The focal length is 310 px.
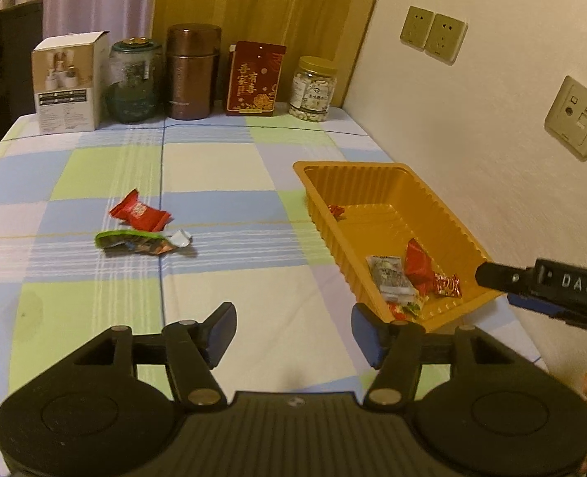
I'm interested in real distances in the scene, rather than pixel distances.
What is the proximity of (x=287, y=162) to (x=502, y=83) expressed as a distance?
396mm

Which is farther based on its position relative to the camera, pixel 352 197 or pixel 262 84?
pixel 262 84

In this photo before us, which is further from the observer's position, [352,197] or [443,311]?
[352,197]

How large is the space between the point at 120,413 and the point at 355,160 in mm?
593

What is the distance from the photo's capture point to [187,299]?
30.5 cm

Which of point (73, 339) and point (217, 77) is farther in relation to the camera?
point (217, 77)

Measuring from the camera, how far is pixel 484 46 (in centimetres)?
36.4

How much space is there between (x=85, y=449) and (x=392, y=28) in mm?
779

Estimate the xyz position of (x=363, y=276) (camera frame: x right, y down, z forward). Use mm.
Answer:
(67, 36, 290)

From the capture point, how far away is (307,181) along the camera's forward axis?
15.06 inches

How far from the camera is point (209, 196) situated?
427 millimetres

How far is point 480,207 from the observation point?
1.447 ft

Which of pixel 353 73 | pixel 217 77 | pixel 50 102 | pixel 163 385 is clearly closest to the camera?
pixel 163 385

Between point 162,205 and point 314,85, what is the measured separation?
42.9 cm

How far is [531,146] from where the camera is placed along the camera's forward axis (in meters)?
0.335

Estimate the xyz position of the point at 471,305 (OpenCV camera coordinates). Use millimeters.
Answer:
(191, 73, 287)

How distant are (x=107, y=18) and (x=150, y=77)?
99.0cm

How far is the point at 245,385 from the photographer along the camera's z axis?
0.253 m

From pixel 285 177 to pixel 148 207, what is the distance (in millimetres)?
229

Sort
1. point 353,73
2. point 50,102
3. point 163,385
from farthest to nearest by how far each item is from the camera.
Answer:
point 353,73, point 50,102, point 163,385

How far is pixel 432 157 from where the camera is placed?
0.529 meters

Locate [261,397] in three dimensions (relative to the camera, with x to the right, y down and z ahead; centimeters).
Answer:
(-0.7, 3.5, 6.1)

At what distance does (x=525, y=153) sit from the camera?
0.347m
